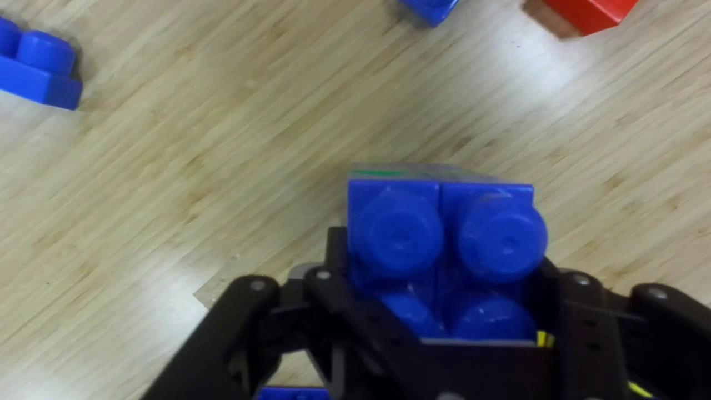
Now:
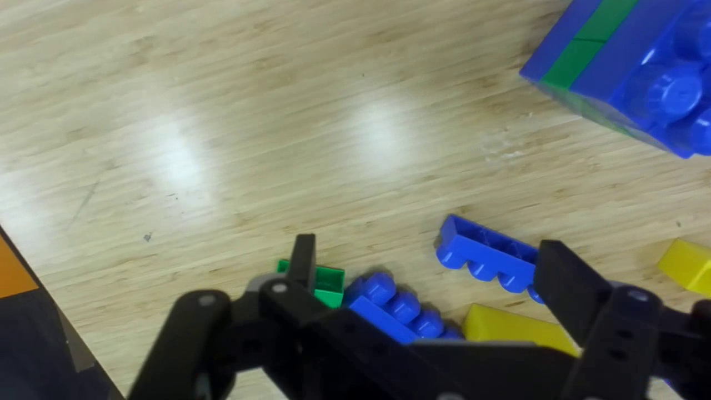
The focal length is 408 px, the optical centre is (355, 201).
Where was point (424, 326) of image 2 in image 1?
out of view
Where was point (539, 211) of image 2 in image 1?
hidden
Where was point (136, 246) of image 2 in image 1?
out of view
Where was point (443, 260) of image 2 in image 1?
out of view
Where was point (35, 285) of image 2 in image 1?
out of view
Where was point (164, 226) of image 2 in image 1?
out of view
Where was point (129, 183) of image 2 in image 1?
out of view
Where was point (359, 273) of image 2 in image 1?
out of view
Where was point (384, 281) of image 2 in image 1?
out of view
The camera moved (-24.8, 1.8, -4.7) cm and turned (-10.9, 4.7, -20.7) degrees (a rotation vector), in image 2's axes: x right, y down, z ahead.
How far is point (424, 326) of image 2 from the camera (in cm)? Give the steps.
In image 1: out of view, so can't triangulate
Depth by eye ≈ 38.0 cm
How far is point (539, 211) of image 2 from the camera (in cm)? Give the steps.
In image 1: hidden, so can't triangulate
Depth by eye ≈ 36.2 cm
